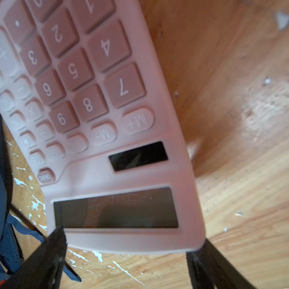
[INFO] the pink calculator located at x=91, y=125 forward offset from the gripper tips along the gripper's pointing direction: 1.3 centimetres.
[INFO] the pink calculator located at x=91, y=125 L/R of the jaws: Left.
